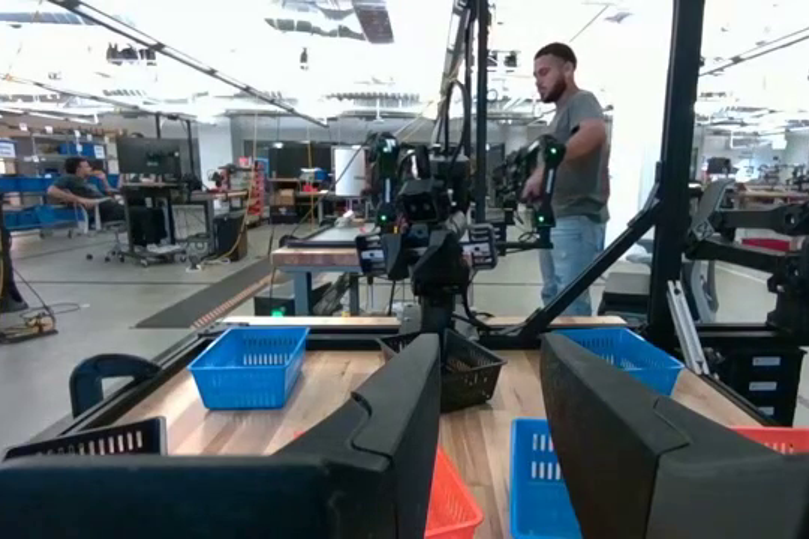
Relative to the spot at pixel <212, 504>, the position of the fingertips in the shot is higher.
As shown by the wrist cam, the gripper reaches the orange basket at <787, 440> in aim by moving down.
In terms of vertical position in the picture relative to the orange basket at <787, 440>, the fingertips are further up.
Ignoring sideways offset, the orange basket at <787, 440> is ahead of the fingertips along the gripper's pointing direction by 9.1 in.
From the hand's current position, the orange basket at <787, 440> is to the right.
